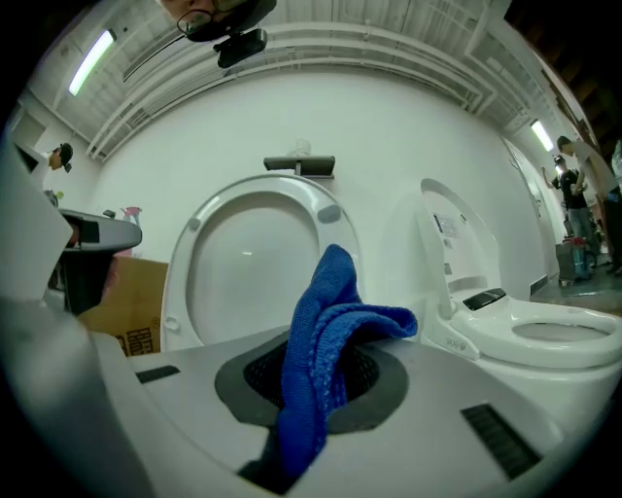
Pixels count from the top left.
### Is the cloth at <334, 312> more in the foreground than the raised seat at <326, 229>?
Yep.

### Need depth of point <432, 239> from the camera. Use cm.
That's 36.2 cm.

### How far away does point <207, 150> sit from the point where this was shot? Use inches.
About 26.8 in from the camera.

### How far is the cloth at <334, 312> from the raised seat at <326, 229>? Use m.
~0.172 m

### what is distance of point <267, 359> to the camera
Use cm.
It's roughly 6.5 cm from the lens.

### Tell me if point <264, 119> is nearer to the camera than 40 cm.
Nope.

